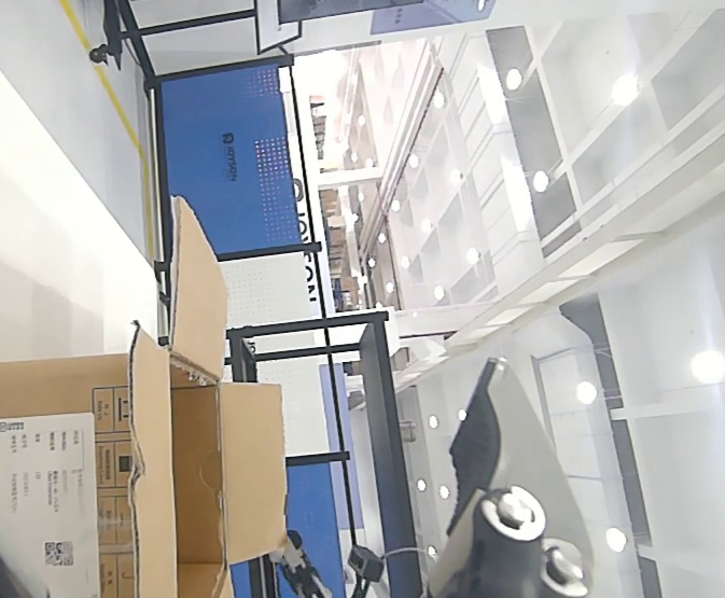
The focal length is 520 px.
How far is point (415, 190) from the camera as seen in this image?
608.6cm

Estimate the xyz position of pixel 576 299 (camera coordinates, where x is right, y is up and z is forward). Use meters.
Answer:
(2.008, -0.015, 5.506)

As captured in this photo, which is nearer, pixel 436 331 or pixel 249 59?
pixel 249 59

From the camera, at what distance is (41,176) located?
495mm

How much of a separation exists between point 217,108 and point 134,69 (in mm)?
644

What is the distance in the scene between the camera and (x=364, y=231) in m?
6.012

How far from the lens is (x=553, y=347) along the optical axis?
569.6 centimetres

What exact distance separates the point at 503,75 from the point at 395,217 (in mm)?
1680

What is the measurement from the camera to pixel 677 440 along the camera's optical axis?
4.784 meters

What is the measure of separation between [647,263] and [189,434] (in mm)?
5291

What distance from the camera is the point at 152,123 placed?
3.545 m

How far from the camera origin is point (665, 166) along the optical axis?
472.9 cm

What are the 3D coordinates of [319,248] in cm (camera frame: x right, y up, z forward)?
(-29.6, 34.8, 363.7)

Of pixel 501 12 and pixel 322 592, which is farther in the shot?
pixel 501 12

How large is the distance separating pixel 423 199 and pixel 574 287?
1.765 metres

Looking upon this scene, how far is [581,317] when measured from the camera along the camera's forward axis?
557.9 centimetres

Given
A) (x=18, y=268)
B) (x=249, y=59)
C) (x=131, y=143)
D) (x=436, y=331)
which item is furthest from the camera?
(x=436, y=331)

